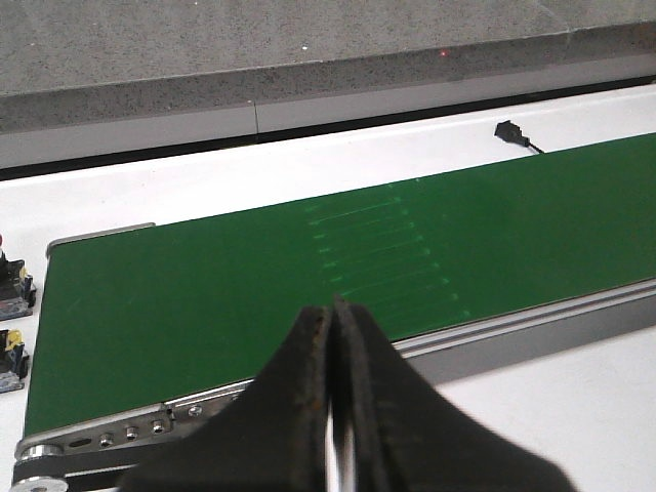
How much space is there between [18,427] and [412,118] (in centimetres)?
50.3

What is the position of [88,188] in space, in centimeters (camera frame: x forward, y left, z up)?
(53.0, 25.2, 3.7)

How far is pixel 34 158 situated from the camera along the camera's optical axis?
540mm

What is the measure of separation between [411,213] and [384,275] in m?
0.069

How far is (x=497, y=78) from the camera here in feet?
2.052

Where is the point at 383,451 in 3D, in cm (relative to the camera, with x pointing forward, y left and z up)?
(6.4, -0.7, -2.9)

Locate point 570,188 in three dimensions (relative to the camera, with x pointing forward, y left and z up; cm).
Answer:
(42.1, -20.1, 2.9)

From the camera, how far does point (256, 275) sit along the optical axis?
358 millimetres

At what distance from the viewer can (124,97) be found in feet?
1.669

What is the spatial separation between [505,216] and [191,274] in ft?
0.804

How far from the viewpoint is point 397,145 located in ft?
1.917

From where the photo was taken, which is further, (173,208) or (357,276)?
(173,208)

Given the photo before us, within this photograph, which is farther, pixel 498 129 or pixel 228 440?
pixel 498 129

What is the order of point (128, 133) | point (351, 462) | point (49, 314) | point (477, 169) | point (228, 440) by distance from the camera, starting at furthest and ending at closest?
point (128, 133), point (477, 169), point (49, 314), point (351, 462), point (228, 440)

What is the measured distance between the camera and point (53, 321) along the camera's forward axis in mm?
331

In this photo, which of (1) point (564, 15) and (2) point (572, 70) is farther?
(2) point (572, 70)

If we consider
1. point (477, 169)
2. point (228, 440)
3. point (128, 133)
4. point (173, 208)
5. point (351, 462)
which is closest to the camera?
point (228, 440)

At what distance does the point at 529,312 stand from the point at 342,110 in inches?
13.50

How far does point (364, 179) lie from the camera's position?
0.539 metres

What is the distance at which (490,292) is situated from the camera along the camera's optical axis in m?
0.346

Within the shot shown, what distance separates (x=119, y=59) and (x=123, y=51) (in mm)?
19

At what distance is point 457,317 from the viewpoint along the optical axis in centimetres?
33.2

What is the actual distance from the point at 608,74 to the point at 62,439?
72.4cm
